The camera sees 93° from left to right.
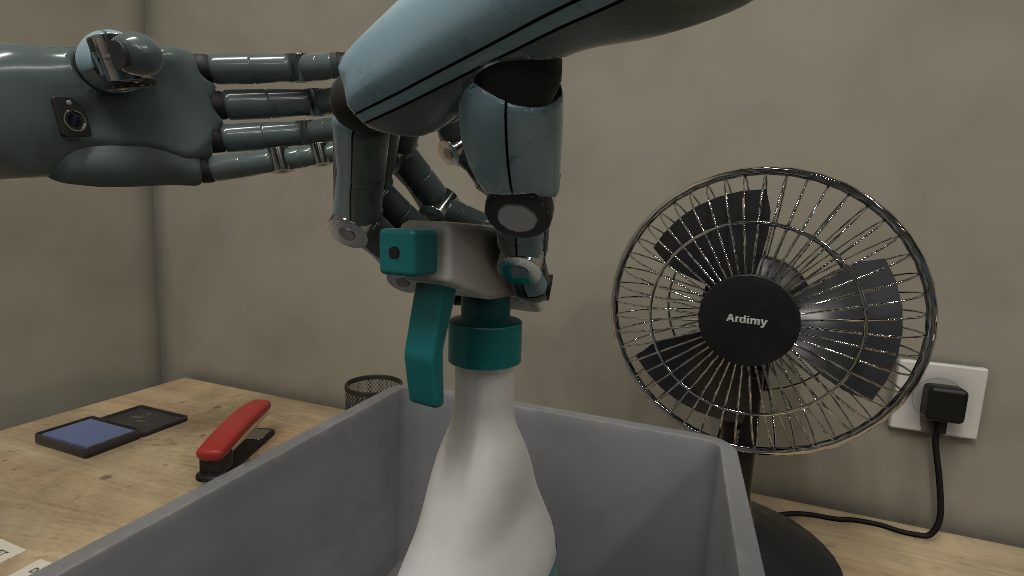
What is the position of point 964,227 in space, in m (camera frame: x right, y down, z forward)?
(0.506, -0.068, 0.547)

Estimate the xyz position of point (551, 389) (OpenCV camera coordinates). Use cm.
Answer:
(5.9, 15.2, 73.2)

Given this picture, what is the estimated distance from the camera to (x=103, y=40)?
211 millimetres

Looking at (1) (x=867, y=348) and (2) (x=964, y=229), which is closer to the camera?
(1) (x=867, y=348)

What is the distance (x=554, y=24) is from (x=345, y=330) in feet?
2.650

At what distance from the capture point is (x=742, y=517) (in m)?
0.275

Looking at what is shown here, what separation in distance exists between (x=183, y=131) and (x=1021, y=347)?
82.1 cm

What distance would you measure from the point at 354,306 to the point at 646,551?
0.606 m

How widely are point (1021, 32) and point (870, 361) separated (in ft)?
1.375

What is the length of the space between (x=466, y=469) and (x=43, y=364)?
98.8cm

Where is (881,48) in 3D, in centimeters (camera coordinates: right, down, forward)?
(41.9, -27.1, 55.5)

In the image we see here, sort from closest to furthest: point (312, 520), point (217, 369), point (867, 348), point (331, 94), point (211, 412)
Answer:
point (331, 94)
point (312, 520)
point (867, 348)
point (211, 412)
point (217, 369)

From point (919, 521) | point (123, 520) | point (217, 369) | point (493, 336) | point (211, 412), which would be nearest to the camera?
point (493, 336)

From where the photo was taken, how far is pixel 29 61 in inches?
10.01

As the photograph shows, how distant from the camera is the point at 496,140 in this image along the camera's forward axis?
0.132 m

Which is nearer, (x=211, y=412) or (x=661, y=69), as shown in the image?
(x=661, y=69)

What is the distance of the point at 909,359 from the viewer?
1.882ft

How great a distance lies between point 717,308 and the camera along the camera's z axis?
1.406ft

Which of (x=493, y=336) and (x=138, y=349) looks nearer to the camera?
(x=493, y=336)

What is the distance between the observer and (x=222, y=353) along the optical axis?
0.953m

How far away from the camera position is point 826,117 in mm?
580

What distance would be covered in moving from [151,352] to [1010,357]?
1.363 m

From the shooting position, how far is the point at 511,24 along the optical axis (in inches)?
4.38
